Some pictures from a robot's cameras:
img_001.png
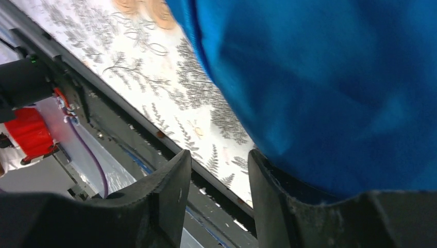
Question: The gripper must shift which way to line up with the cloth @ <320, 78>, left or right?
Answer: Right.

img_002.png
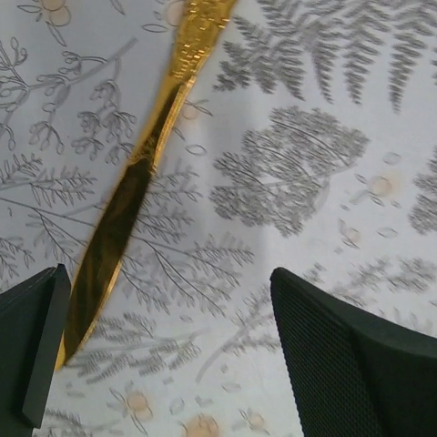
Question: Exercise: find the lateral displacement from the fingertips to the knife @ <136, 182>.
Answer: 0.016 meters left.

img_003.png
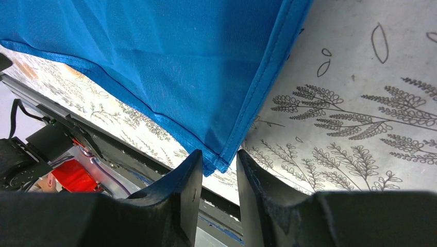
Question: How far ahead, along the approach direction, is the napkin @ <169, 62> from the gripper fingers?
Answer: ~0.031 meters.

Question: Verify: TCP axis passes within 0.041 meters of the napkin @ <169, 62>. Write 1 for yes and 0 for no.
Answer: 0

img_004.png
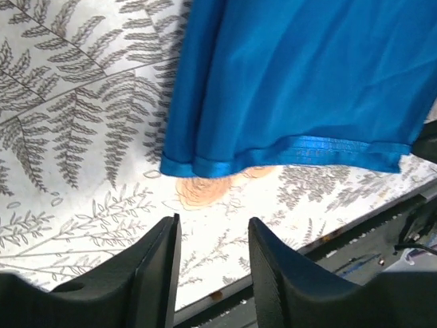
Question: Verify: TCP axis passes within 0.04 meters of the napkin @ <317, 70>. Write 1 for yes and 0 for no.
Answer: 0

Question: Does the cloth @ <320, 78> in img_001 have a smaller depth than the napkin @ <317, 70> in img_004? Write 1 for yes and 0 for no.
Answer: 1

